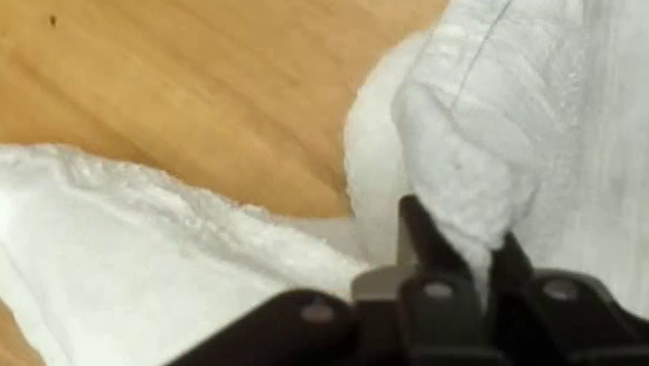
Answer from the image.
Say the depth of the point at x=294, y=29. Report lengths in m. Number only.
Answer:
0.392
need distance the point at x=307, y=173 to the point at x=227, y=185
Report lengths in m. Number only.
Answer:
0.038
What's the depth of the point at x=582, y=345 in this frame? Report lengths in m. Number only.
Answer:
0.115
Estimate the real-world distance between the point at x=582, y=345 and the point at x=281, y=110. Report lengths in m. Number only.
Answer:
0.289
